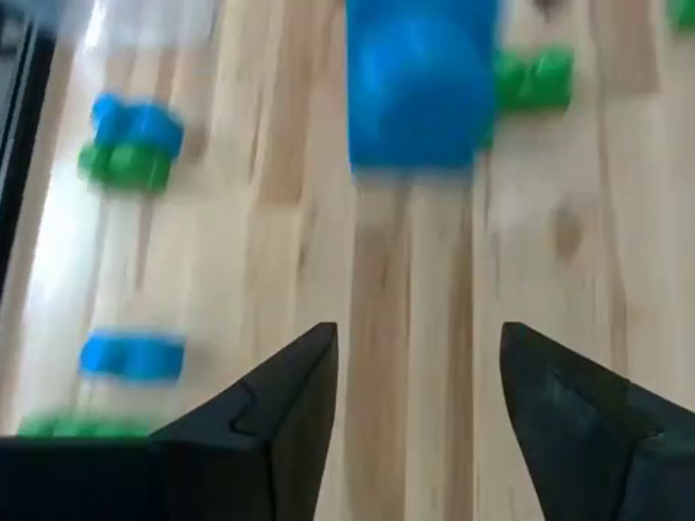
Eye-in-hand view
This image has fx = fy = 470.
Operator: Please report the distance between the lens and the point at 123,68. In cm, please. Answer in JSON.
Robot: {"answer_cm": 45.6}
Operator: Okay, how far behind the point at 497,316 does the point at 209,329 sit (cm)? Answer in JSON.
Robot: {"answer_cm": 5.6}
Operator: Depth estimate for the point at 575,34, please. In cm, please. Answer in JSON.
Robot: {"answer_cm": 34.4}
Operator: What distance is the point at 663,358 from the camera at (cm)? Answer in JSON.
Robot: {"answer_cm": 28.0}
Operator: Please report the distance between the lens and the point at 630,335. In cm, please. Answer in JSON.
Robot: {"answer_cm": 28.8}
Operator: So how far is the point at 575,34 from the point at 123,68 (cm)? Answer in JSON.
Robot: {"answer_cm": 39.9}
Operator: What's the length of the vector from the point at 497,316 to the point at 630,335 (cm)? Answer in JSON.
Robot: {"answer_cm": 8.5}
